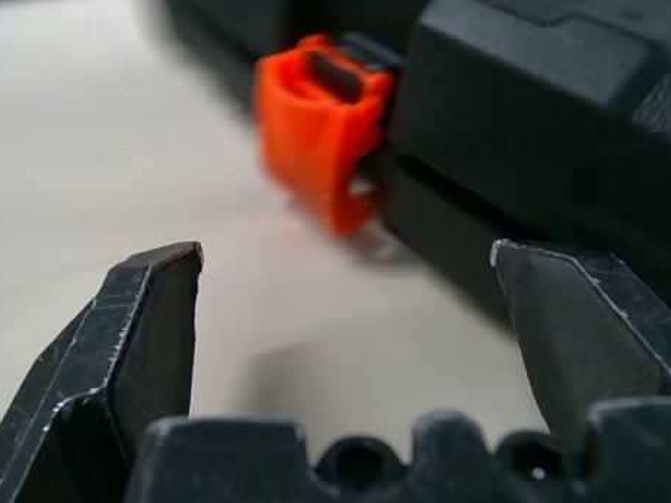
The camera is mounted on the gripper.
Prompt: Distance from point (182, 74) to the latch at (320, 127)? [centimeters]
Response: Roughly 9.2 cm.

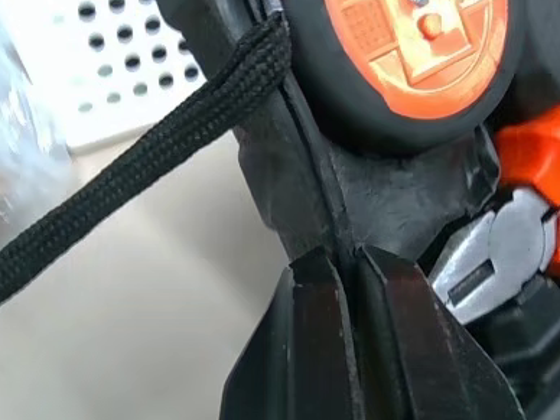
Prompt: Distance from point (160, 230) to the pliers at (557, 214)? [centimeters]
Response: Roughly 15.7 cm.

